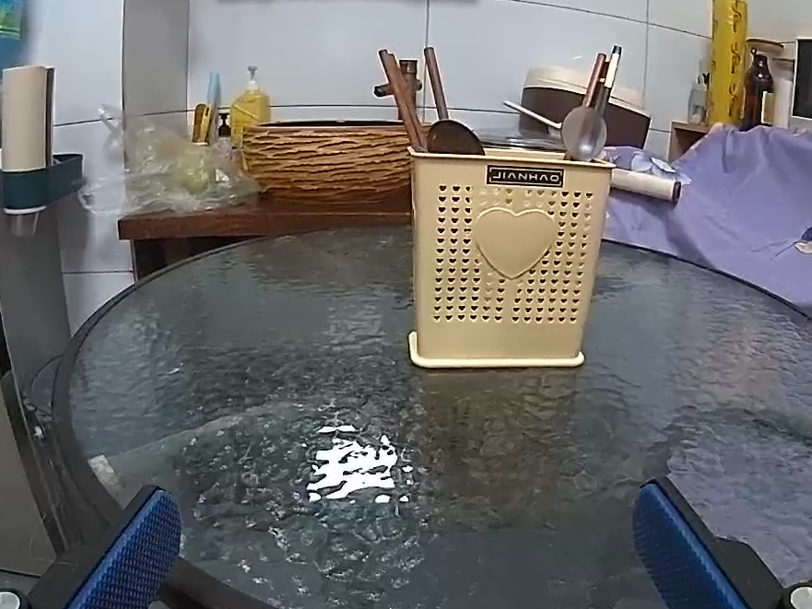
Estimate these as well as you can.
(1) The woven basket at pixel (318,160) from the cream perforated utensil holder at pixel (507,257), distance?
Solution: 646 mm.
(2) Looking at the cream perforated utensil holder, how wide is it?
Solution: 131 mm.
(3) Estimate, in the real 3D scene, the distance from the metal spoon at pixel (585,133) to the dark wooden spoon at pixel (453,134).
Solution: 103 mm.
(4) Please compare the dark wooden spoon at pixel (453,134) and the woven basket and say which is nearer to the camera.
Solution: The dark wooden spoon.
